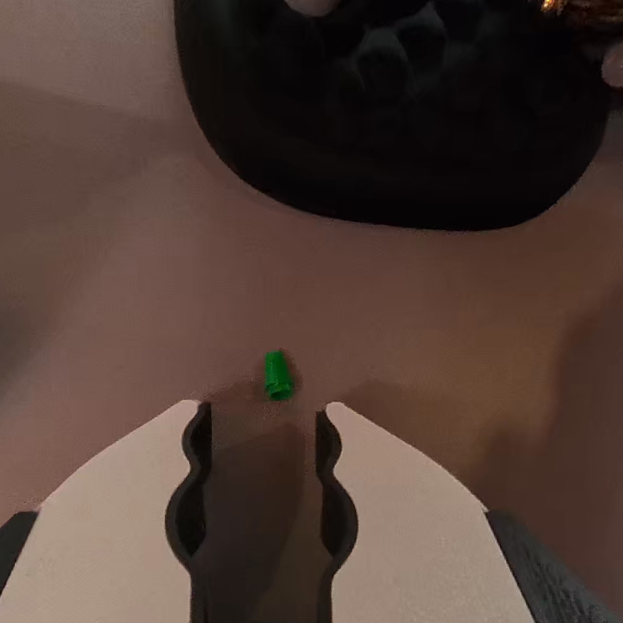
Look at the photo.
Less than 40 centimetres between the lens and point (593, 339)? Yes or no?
yes
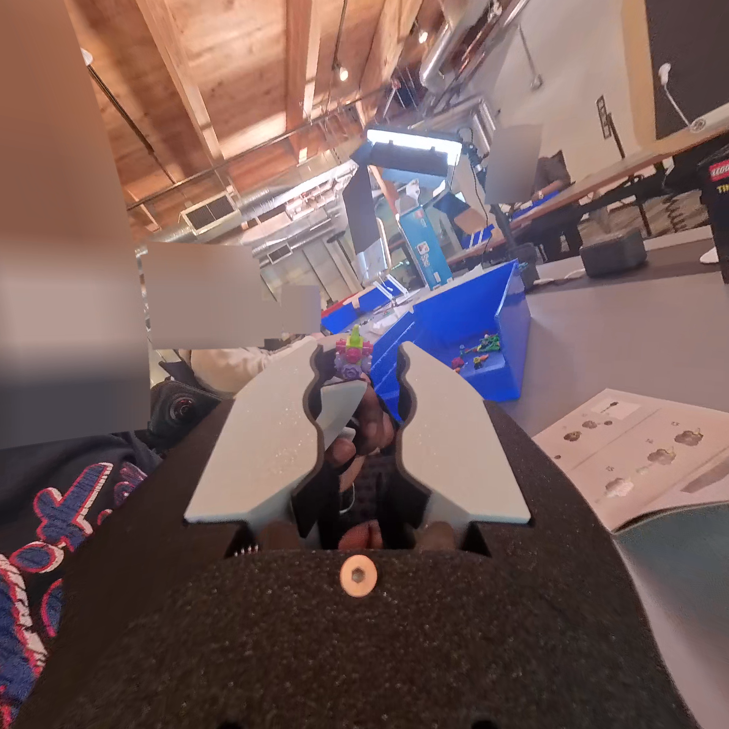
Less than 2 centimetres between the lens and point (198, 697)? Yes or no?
no
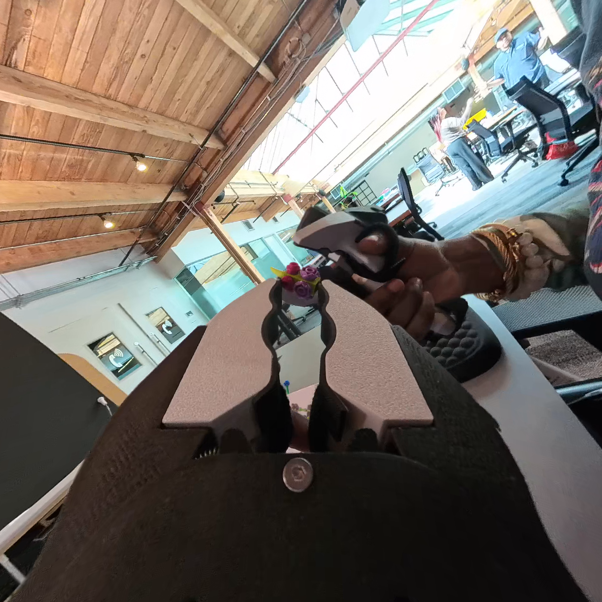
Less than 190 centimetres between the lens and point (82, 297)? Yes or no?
no
